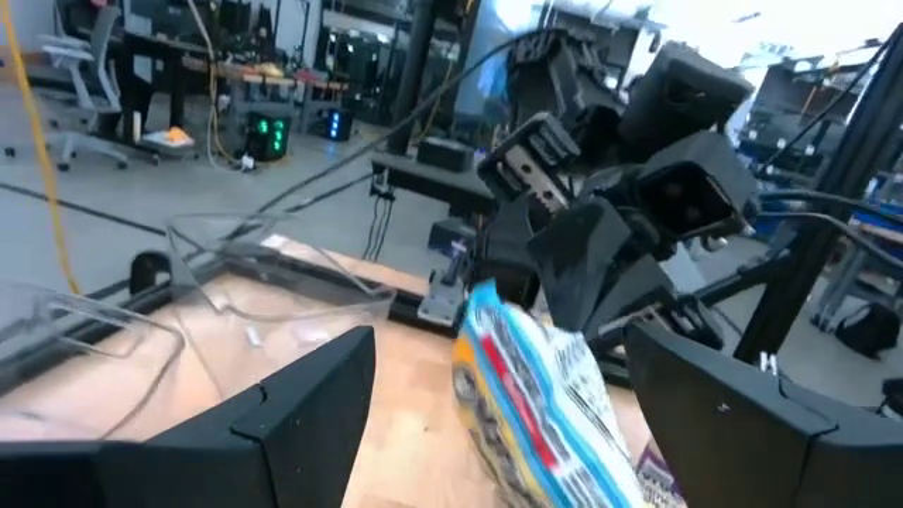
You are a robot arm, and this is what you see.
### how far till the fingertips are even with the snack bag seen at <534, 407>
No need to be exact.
6 centimeters in the pointing direction.

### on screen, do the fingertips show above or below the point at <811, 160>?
The fingertips appear below the point at <811, 160> in the shot.

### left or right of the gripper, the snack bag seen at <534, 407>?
Right!

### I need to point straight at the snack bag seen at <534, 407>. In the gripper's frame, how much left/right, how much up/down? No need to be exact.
Go 2 centimeters right and 7 centimeters down.

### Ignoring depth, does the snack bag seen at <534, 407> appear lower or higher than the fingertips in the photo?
The snack bag seen at <534, 407> is lower in the photo.

